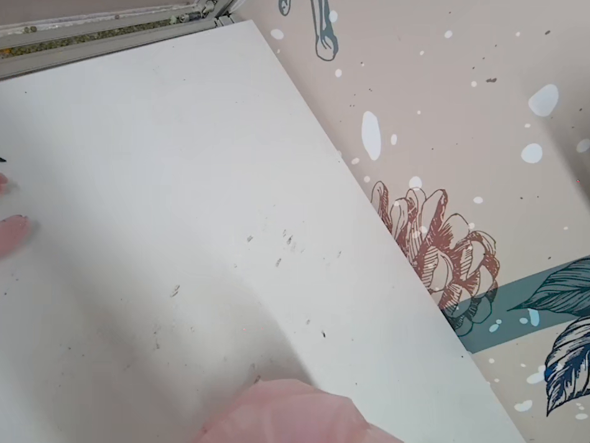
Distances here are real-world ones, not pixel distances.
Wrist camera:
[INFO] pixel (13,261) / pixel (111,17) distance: 32.2 centimeters
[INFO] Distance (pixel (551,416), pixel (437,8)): 60.5 centimeters
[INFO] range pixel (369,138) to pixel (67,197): 44.4 centimeters
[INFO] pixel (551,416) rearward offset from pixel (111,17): 25.5 centimeters
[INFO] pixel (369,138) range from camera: 62.3 centimeters
